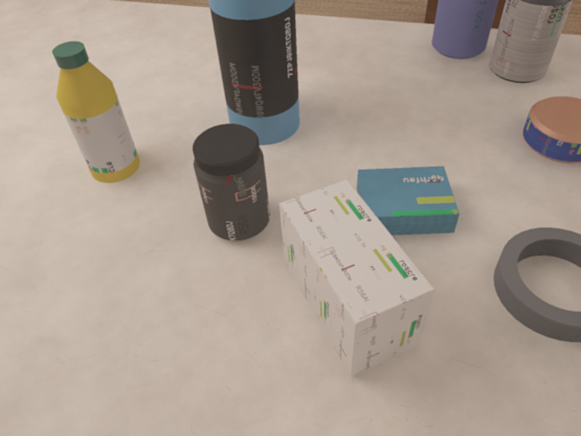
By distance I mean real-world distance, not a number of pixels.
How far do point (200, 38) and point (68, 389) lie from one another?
1.879 ft

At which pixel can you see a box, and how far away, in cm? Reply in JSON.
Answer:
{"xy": [409, 199], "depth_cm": 48.7}

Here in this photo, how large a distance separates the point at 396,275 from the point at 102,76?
1.151 feet

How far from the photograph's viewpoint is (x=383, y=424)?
0.371 meters

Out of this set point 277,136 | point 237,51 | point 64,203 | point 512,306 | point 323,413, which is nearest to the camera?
point 323,413

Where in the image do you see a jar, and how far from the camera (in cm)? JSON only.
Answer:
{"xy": [232, 181], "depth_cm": 43.5}

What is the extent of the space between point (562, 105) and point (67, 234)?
558 millimetres

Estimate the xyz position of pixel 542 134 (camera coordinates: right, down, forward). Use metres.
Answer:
(0.274, -0.091, 0.545)

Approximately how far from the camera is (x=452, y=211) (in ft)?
1.554

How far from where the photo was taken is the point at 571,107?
1.845 ft

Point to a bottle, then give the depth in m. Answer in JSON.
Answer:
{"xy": [94, 115], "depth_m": 0.502}

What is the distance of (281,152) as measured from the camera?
23.14 inches

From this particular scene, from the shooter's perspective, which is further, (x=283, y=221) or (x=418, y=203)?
(x=418, y=203)

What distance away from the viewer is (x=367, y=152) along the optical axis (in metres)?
0.581

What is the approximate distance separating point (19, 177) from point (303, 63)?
0.403 meters

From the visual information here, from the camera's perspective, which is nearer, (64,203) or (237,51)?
(237,51)

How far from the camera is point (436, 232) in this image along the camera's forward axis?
49.0cm

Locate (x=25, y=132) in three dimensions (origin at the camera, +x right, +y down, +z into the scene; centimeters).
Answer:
(-33.8, -10.9, 64.0)

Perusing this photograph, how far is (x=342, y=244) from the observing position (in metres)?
0.386

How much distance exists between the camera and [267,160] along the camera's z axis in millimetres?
580
